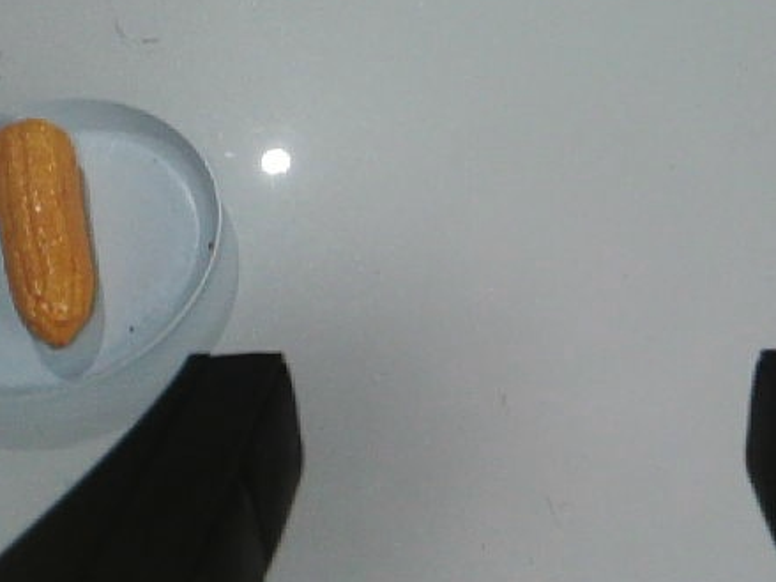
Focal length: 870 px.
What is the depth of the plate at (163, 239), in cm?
52.3
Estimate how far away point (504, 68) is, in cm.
58.2
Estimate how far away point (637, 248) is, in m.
0.53
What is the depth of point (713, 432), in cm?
47.7
